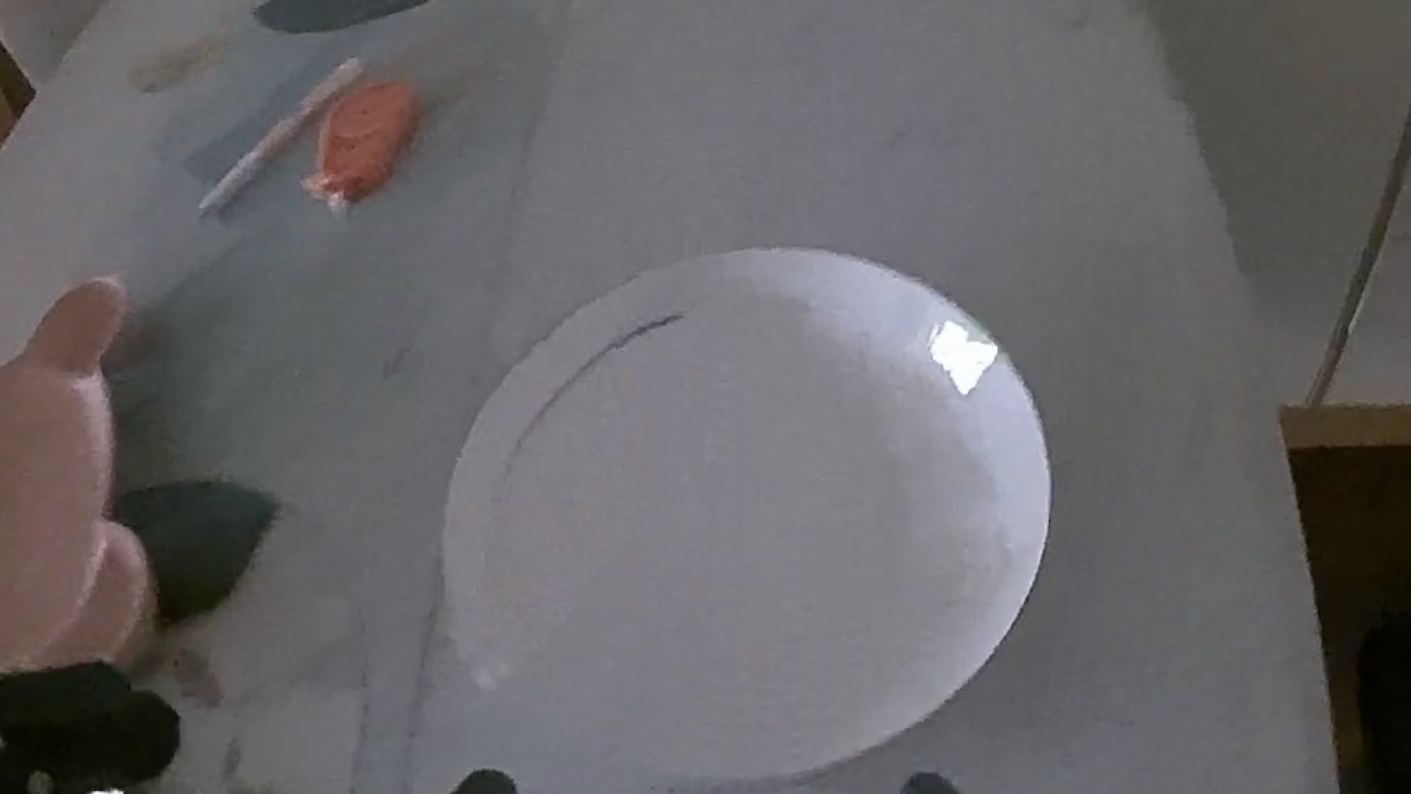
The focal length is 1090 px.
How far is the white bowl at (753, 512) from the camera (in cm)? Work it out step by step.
Physical span ~ 19.3 cm
Edge pixels: (640, 765), (859, 260)
Apparent span = sqrt((859 - 640)**2 + (765 - 260)**2) = 550 px
Depth = focal length * physical span / apparent span = 1090 * 19.3 / 550 = 38.2 cm
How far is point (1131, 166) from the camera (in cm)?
43.1
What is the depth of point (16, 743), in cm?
15.6
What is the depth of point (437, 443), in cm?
43.2
